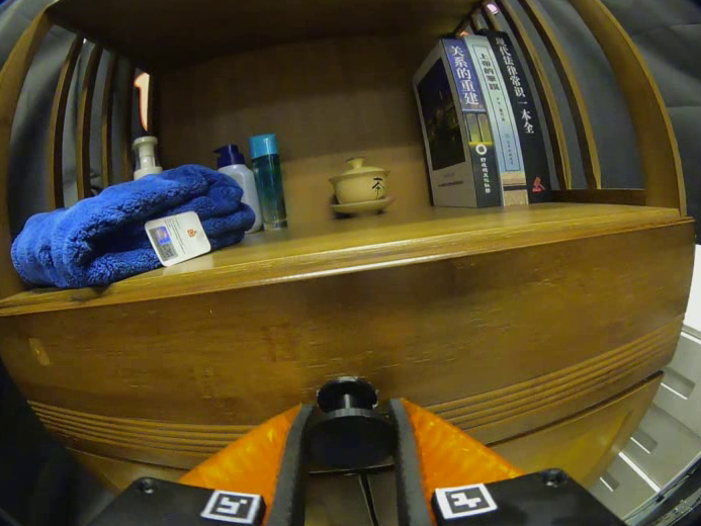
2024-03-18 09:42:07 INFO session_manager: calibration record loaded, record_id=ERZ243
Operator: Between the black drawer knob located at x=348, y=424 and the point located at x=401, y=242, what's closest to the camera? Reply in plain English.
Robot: In the depth comparison of the black drawer knob located at x=348, y=424 and the point located at x=401, y=242, the closer one is the black drawer knob.
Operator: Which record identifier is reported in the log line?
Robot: The reported record identifier is ERZ243.
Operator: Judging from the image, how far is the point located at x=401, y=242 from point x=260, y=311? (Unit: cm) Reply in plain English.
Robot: The distance from the point located at x=401, y=242 to point x=260, y=311 is 7.6 cm.
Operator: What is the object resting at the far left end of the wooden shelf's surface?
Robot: A folded blue towel
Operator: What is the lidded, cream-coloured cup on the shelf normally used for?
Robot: It is normally used for brewing and drinking tea.
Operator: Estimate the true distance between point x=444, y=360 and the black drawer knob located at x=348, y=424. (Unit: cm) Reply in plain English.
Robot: Going straight from point x=444, y=360 to the black drawer knob located at x=348, y=424 covers 6.7 cm.
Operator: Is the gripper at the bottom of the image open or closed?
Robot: It is open.
